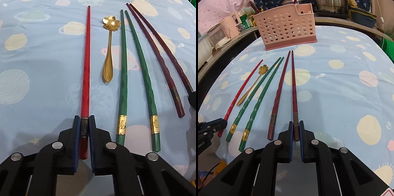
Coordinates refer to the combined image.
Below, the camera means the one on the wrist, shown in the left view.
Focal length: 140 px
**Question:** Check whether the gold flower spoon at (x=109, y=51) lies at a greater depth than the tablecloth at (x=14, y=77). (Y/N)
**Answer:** Y

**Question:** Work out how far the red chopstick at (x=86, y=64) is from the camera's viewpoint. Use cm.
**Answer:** 15.4 cm

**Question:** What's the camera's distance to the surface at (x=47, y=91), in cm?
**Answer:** 13.6 cm

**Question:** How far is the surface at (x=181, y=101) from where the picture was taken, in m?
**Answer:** 0.158 m

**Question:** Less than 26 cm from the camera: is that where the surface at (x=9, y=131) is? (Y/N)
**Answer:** Y

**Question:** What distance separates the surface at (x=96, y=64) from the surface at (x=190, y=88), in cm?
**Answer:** 14.2 cm

